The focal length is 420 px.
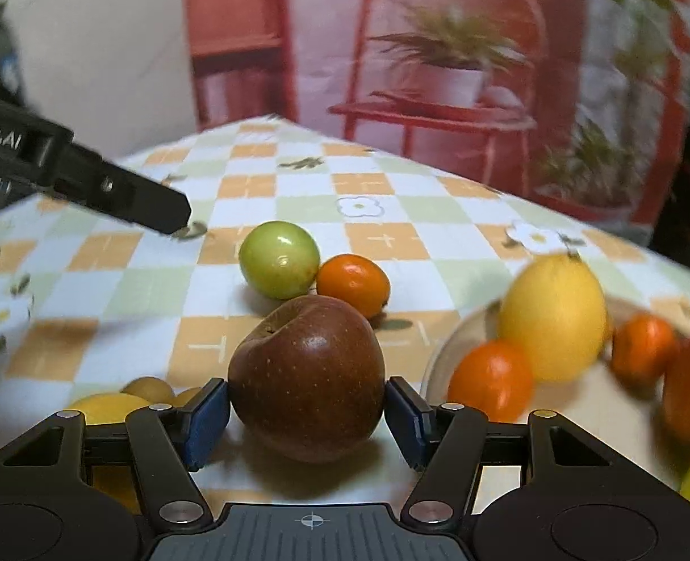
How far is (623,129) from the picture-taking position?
83.5 cm

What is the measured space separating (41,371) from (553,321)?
265mm

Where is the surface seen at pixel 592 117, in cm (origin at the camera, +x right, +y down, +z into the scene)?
(58.9, -38.1, 82.4)

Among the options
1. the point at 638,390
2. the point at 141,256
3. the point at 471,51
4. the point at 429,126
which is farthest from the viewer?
the point at 429,126

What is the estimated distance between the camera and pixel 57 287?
25.6 cm

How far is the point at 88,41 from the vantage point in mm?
884

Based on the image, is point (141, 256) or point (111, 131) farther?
point (111, 131)

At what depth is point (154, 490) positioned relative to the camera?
59 mm

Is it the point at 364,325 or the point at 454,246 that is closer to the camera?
the point at 364,325

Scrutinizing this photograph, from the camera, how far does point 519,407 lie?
15.9 centimetres

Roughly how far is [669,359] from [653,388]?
2.9 centimetres

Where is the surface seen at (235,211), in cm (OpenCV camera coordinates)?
(-9.2, -5.9, 34.7)

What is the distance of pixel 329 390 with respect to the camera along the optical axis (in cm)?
11.8

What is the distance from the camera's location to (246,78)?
747 millimetres

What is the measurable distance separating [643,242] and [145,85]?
1494 millimetres

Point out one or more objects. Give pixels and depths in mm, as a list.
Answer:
- lemon [554,318]: 169 mm
- plate [582,403]: 182 mm
- dark red apple [308,377]: 118 mm

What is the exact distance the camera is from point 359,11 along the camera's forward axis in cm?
69.0

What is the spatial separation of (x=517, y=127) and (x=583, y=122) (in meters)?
0.184
